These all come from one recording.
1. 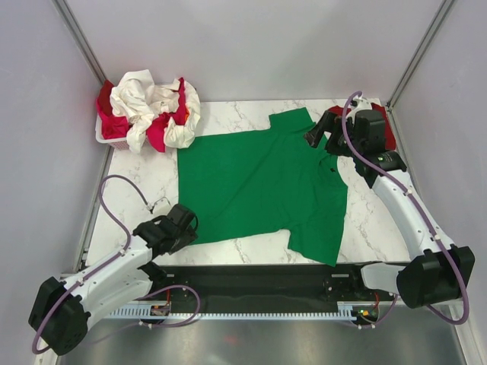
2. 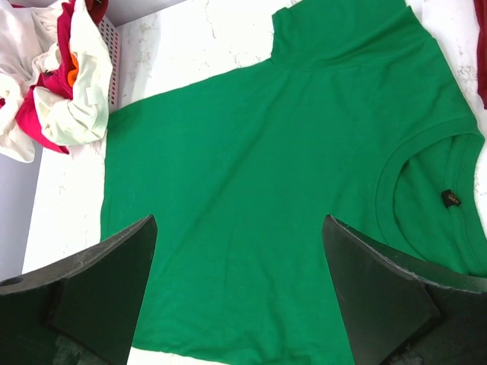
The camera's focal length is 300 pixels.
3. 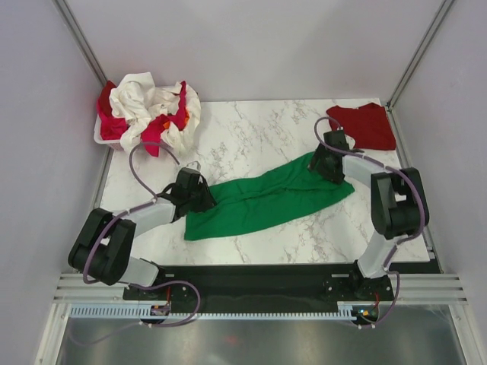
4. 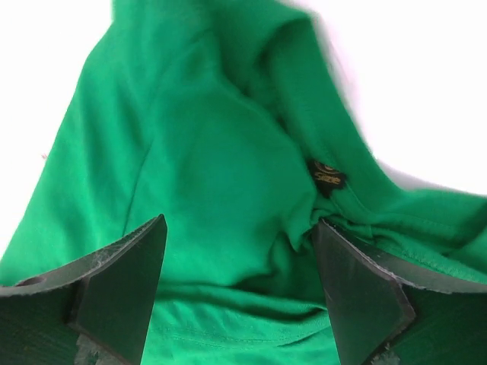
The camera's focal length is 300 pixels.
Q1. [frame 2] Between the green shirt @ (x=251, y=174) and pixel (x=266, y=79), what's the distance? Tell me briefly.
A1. Just about 14.6 cm.

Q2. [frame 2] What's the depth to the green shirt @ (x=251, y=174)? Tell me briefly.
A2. Maybe 43.2 cm.

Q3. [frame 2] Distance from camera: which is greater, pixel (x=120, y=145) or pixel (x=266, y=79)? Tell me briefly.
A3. Pixel (x=120, y=145) sits farther back.

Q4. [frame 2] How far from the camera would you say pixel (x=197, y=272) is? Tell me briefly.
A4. Its depth is about 45.4 cm.

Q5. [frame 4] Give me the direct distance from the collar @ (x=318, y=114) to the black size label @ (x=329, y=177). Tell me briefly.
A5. That's roughly 3.0 cm.

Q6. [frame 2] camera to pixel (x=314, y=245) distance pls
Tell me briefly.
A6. It's about 37.2 cm away.

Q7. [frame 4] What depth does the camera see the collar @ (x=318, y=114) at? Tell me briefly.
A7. Roughly 13.8 cm.

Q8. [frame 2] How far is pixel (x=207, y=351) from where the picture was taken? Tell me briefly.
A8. About 42.4 cm from the camera.

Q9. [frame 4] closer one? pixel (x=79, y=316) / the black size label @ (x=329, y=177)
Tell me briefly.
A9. Pixel (x=79, y=316) sits closer.

